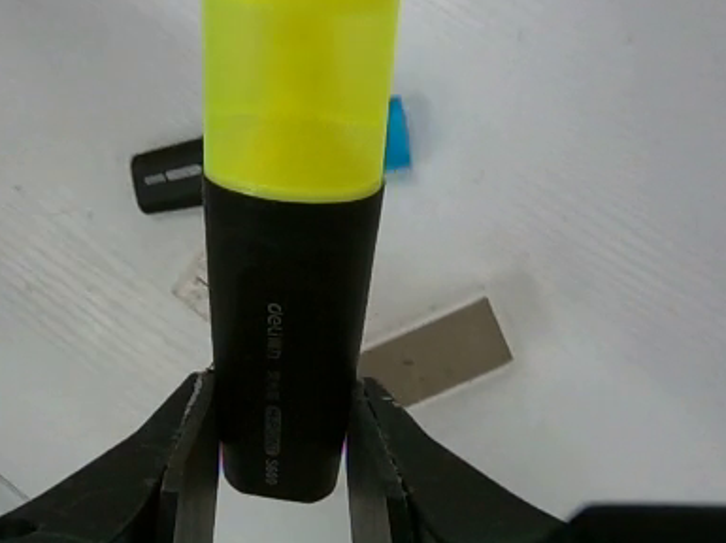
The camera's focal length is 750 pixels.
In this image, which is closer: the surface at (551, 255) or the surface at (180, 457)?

surface at (180, 457)

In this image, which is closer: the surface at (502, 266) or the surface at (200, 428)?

surface at (200, 428)

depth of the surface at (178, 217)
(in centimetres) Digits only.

28.6

